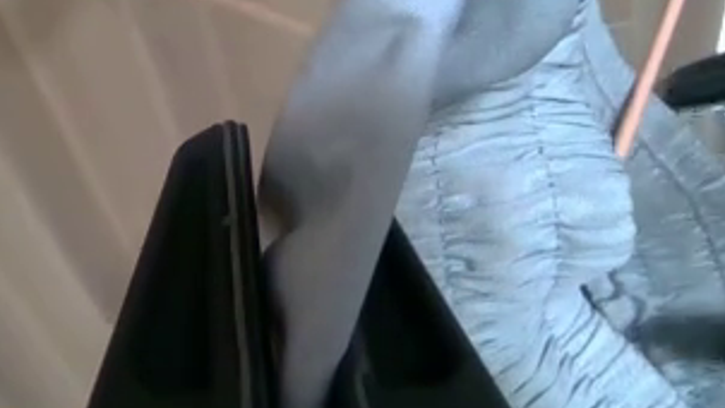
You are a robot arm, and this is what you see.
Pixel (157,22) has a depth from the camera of 28.7 in.
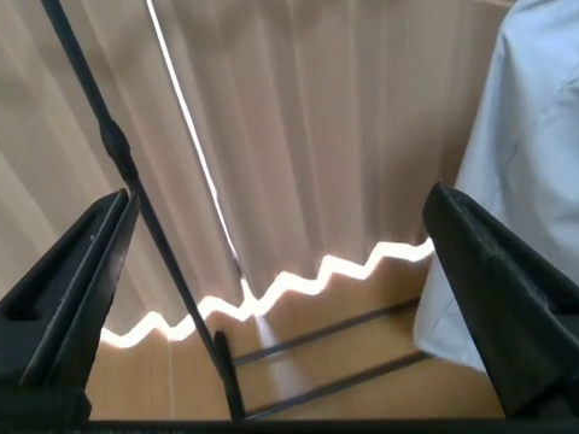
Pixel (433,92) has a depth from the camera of 35.9 in.
